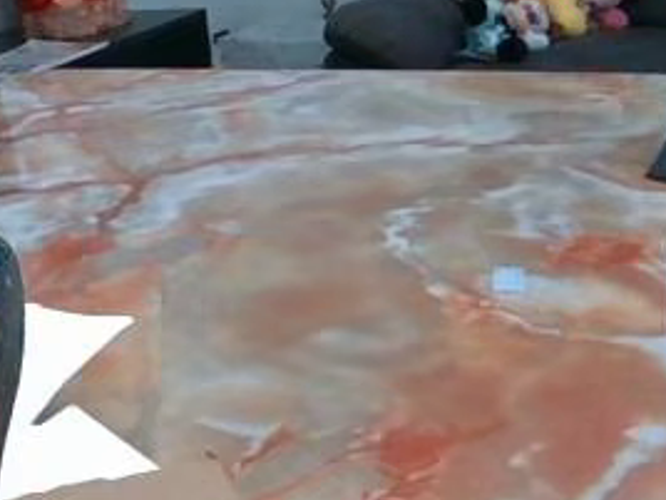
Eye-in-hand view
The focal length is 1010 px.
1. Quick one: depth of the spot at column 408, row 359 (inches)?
Roughly 15.8in.
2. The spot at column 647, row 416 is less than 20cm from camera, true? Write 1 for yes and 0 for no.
0
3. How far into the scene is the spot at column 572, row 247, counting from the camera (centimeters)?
Close to 49.1cm.
